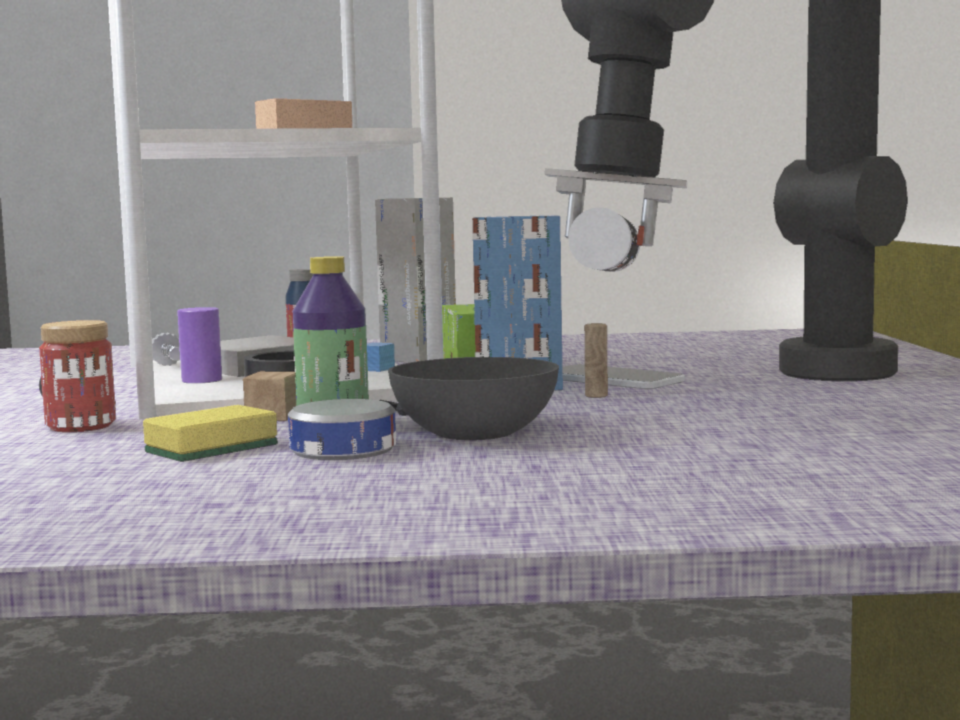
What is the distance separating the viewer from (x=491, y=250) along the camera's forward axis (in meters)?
1.23

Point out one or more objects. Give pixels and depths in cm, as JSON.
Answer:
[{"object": "bowl", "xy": [474, 399], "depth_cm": 96.1}, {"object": "box", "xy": [303, 114], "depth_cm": 140.2}]

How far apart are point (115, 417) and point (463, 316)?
0.38 metres

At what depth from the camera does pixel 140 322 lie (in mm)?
1126

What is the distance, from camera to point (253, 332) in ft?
19.10

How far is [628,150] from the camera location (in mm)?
1048

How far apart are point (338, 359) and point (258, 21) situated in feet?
16.54

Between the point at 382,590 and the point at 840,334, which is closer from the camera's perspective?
the point at 382,590

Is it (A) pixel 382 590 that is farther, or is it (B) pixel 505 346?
(B) pixel 505 346

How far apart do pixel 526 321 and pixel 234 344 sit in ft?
1.16

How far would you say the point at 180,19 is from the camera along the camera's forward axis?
5.35 meters

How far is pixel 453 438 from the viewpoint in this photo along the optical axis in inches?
39.58

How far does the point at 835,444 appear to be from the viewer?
0.95 m

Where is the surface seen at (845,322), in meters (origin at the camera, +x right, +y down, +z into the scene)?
(0.384, -0.039, 1.280)

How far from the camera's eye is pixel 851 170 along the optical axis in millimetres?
1246

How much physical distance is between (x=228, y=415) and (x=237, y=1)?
501.6cm

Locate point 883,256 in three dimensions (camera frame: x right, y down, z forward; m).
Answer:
(0.548, -0.141, 1.657)

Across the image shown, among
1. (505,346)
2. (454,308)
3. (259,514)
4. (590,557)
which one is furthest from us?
(454,308)
